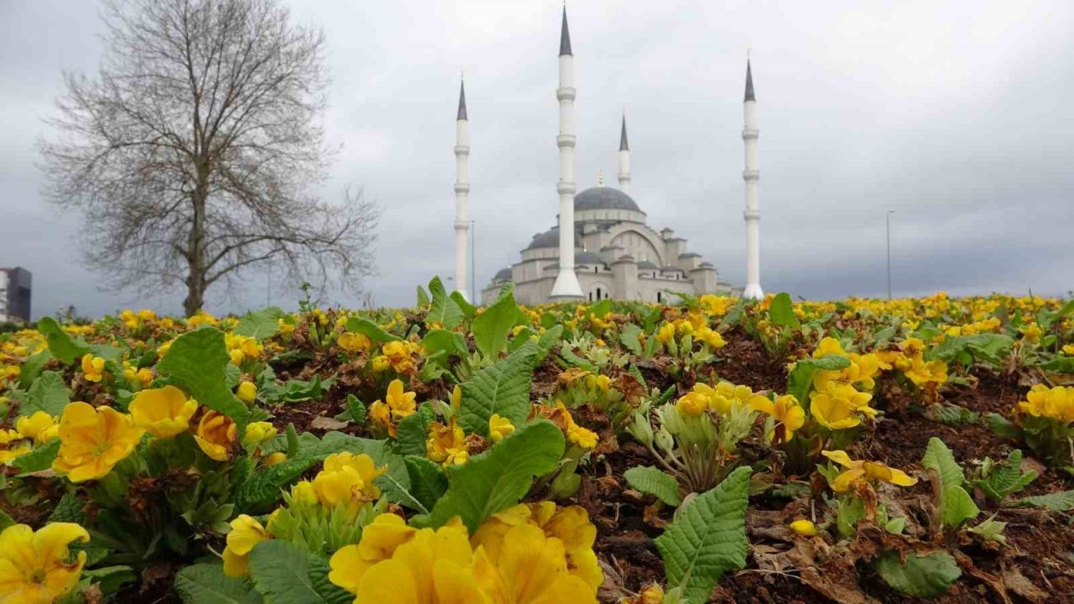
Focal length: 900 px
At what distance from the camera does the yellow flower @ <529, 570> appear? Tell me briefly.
Looks like 35 centimeters.
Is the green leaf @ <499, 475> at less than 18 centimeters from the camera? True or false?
False
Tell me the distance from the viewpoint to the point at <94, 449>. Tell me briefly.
44 centimeters from the camera.
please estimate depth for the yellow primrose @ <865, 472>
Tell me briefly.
Roughly 51 centimeters.
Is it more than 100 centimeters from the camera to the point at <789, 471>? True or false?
False
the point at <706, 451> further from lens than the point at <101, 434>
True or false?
True
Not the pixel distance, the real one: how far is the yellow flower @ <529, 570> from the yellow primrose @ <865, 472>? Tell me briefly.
That's roughly 25 centimeters.
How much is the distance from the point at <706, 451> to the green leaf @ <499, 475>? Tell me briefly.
About 23 centimeters, straight-line.
